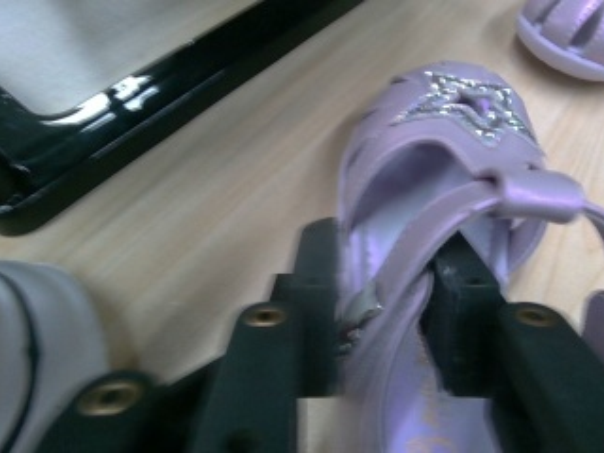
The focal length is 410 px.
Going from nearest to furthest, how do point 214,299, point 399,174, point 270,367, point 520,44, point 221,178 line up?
point 270,367 → point 399,174 → point 214,299 → point 221,178 → point 520,44

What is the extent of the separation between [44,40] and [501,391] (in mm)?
248

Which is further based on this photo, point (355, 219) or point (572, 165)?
point (572, 165)

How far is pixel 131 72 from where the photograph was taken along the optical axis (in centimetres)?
20.4

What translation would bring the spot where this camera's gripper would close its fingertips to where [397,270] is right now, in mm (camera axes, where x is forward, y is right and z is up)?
(-26, 1, -2)

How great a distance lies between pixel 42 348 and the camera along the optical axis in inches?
4.17

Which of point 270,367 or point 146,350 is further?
point 146,350

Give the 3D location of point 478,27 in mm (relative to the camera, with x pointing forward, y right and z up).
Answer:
(223, 100, 113)

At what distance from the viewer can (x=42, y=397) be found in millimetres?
102

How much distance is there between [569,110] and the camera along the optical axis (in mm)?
190

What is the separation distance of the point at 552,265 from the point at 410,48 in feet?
0.434

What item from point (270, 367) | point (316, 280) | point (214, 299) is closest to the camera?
point (270, 367)

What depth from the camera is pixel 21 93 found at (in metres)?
0.195

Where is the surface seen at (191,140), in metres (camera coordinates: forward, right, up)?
(0.181, -0.047, 0.037)

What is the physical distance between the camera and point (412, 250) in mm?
85

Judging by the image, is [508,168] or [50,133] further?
[50,133]

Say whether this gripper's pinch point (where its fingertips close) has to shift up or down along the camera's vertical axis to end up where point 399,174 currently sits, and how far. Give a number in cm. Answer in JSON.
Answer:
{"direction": "up", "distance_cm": 2.3}

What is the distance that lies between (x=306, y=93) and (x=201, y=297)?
0.107 m

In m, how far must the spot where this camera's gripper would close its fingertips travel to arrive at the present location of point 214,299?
0.062

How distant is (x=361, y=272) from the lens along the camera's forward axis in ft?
0.386

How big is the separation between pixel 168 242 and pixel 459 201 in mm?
110

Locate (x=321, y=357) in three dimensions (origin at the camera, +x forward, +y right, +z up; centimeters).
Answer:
(7.6, 0.4, -2.4)

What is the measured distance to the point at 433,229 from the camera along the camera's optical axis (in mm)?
83

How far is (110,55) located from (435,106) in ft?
0.557

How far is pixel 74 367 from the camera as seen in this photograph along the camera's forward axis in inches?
4.35

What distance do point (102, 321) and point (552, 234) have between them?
16.8 centimetres

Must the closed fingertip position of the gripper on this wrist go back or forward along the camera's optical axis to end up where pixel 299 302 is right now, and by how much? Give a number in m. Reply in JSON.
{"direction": "back", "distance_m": 0.034}
